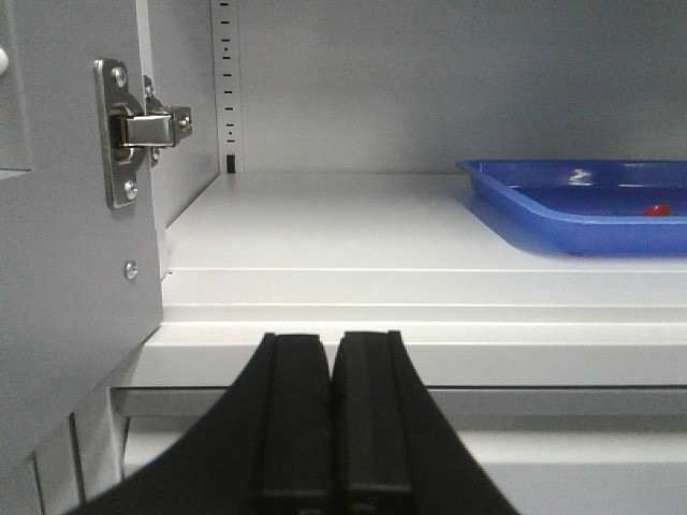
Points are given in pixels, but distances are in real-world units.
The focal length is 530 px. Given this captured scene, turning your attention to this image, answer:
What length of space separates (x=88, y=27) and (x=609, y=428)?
0.316m

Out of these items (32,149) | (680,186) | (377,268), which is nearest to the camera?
(32,149)

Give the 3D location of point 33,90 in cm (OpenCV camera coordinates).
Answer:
(-9.4, -4.5, 16.8)

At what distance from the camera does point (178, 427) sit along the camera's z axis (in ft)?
0.930

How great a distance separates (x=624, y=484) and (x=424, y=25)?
52.9 cm

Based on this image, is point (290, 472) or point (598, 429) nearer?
point (290, 472)

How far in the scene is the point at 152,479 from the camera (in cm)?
7.4

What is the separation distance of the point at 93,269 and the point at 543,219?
292 millimetres

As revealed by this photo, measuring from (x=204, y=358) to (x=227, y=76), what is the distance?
46.7cm

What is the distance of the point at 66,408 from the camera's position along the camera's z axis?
0.640 feet

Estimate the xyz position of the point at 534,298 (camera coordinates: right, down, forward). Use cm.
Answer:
(11.5, 3.7, 30.3)

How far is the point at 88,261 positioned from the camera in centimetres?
20.8

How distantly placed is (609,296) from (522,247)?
0.089 metres

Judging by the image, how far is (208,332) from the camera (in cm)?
27.4

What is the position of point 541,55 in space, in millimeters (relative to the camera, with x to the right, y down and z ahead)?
(258, -221, 657)

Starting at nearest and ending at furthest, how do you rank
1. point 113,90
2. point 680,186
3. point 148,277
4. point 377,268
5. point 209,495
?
point 209,495 < point 113,90 < point 148,277 < point 377,268 < point 680,186

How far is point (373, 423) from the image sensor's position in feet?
0.266

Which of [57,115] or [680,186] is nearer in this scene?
[57,115]

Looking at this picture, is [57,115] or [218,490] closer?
[218,490]

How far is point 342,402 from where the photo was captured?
3.41 inches

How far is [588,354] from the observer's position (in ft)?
0.889

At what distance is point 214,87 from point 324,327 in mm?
453

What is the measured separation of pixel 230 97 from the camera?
0.656 meters
